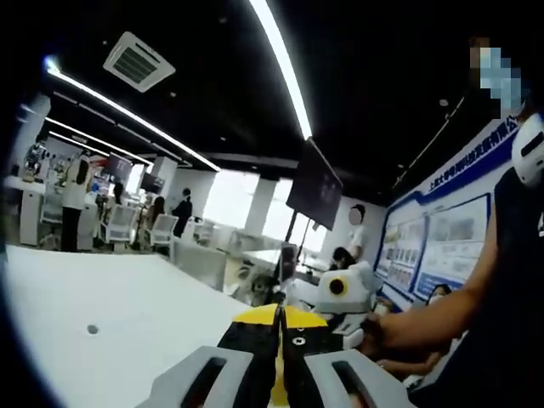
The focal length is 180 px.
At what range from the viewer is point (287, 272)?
993 mm

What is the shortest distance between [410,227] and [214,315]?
3094mm

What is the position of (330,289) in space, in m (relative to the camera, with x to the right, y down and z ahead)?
(0.068, 0.093, 0.231)

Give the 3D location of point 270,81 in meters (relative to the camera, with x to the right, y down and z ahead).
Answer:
(-0.134, -1.806, 1.784)

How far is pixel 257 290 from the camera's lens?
2360 millimetres

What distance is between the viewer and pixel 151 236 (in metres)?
2.271

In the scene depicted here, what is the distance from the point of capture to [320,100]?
1917 mm

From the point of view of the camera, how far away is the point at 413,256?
208.4cm

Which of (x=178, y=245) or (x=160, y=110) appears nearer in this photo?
(x=178, y=245)

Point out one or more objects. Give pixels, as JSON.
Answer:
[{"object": "small round fitting", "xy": [92, 330]}]

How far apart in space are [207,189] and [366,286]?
570.0 centimetres

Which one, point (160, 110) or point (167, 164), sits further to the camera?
point (167, 164)

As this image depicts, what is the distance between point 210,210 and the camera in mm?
5241

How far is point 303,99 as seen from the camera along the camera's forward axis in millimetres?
1584

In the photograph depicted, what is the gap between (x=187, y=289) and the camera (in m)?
0.752

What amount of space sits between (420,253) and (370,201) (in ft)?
8.909

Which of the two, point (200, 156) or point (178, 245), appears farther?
point (200, 156)

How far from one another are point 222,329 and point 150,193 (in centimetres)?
348.7
